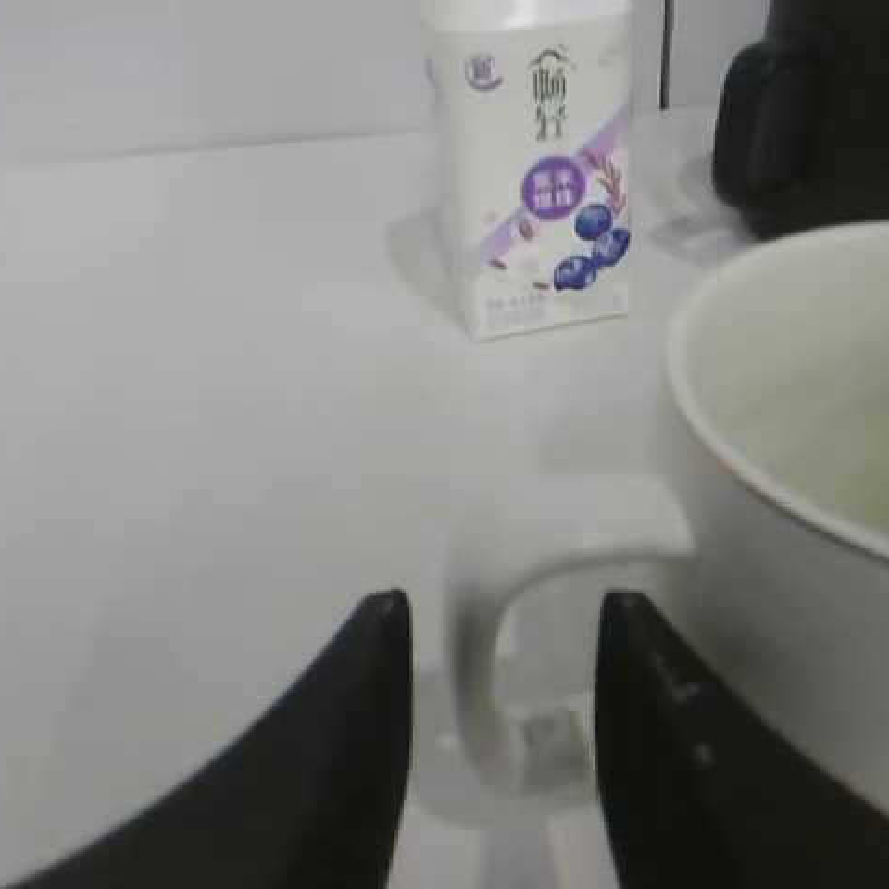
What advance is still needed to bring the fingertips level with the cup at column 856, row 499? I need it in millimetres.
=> 51 millimetres
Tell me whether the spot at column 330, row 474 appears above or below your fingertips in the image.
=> Above
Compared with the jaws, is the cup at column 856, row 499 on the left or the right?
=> Right
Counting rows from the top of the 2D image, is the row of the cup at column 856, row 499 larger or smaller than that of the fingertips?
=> Smaller
